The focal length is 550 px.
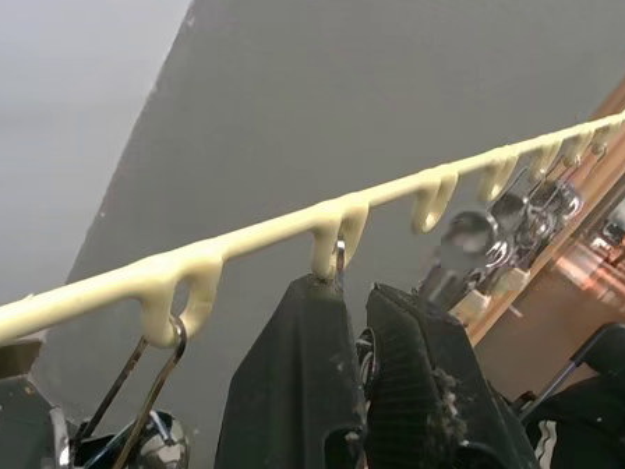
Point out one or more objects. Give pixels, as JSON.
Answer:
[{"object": "silver clip", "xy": [367, 355]}]

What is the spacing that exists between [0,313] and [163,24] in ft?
3.071

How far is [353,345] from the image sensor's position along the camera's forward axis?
7.3 centimetres

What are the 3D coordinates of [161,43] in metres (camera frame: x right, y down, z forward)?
(-0.256, -0.321, 0.941)

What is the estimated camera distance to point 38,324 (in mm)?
70

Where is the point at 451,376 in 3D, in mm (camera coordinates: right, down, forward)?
(18, 19, 71)

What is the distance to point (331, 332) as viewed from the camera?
74mm

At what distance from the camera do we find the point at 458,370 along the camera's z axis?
73 millimetres

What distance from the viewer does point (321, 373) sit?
6.7 cm

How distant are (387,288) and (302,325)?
0.025 m

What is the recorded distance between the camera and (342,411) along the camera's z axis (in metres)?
0.063

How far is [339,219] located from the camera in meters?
0.097

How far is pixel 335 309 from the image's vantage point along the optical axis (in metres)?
0.080
